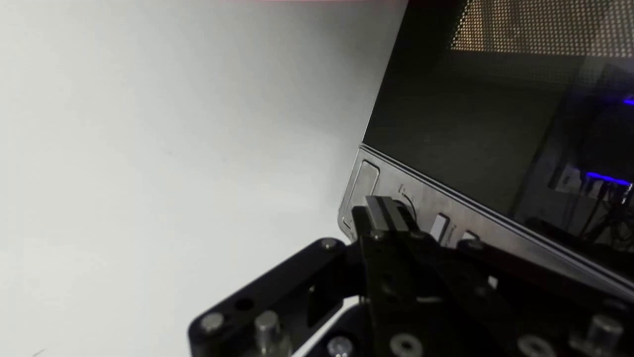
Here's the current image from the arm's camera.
Find the microwave. Give the pixel, then the depth in millimetres. (Use not visible if it's out of view.)
(476, 108), 202 mm
what is distance between point (618, 271) and point (542, 191)
approx. 43 mm
Locate a small pale button and estimate the distance from the camera (millimetres). (Use not visible if it's out of view.)
(439, 226), 209 mm
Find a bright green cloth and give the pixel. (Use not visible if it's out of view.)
not visible
What's the distance to point (292, 114) from the camera position?
approx. 278 mm
